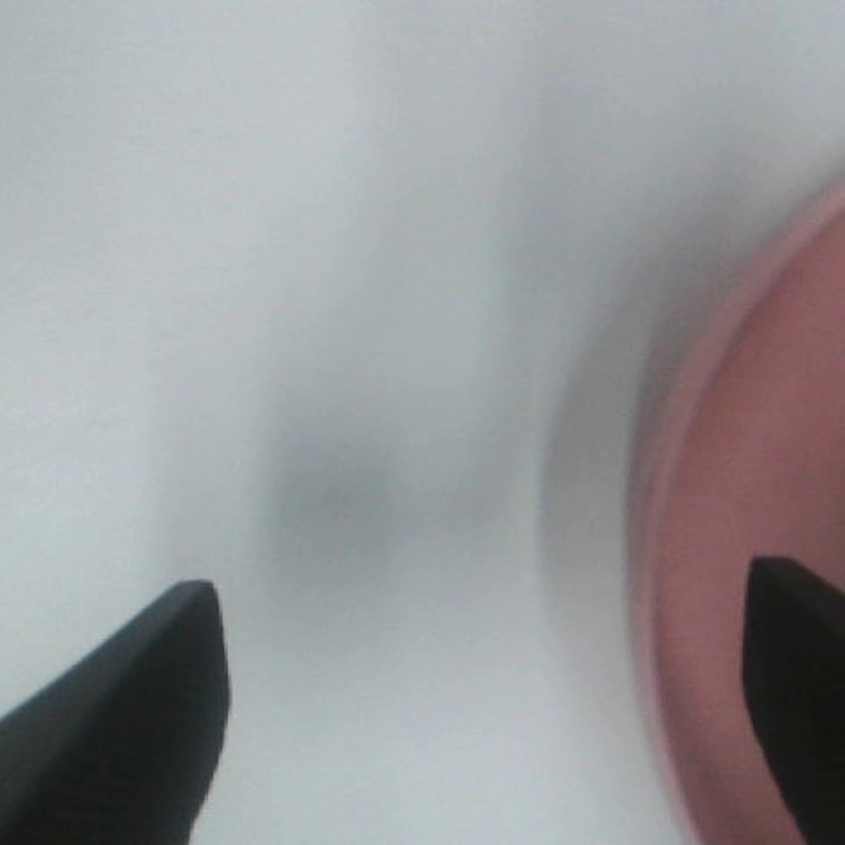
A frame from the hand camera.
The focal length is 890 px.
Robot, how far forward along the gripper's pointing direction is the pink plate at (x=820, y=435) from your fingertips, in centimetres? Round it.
7 centimetres
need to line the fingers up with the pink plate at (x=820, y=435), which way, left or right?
right
